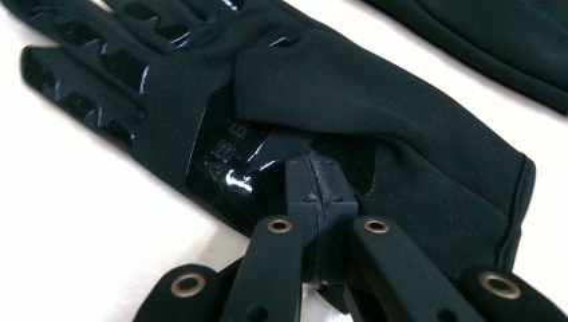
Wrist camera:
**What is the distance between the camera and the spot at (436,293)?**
about 52mm

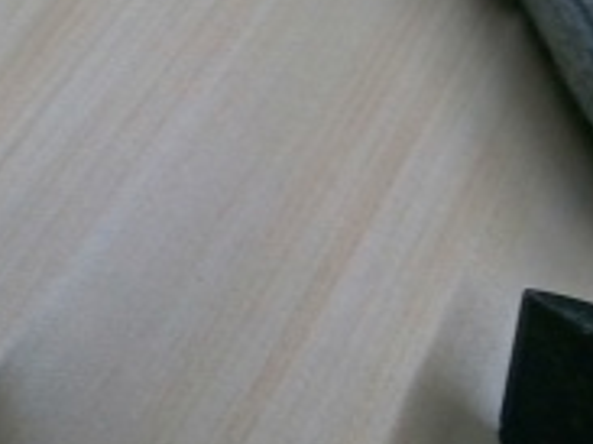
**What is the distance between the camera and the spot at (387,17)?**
about 152mm

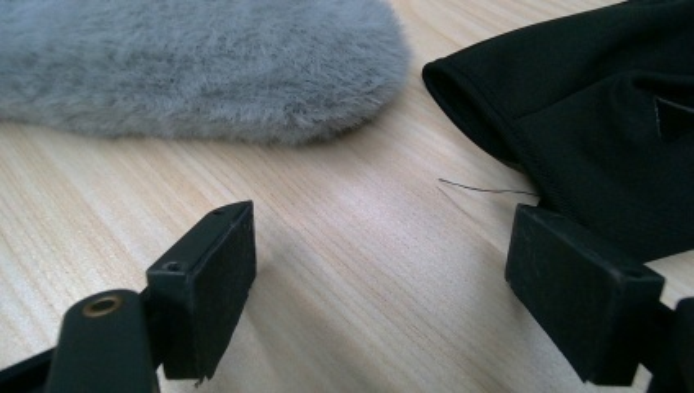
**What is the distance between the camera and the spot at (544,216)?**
about 80mm

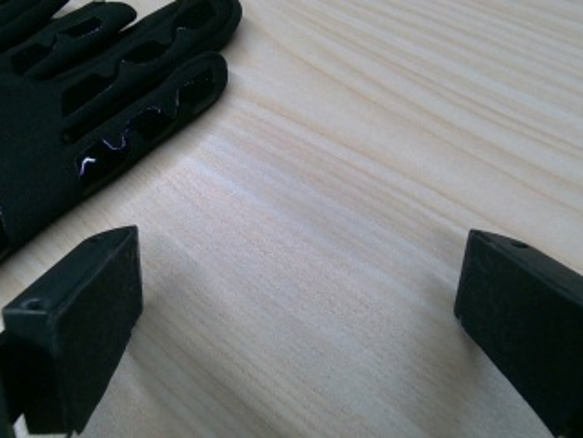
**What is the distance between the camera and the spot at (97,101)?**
about 118mm

